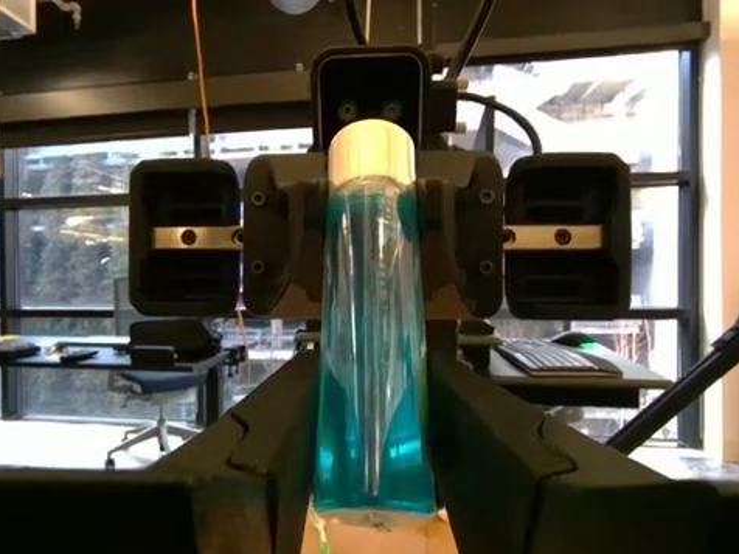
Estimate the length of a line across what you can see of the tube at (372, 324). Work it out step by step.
Actual size ≈ 1.9 cm
Edge pixels: (322, 324), (423, 324)
Size in the image = 423 − 322 = 101 px
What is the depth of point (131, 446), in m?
3.251
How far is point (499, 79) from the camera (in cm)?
325.4
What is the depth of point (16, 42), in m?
3.439
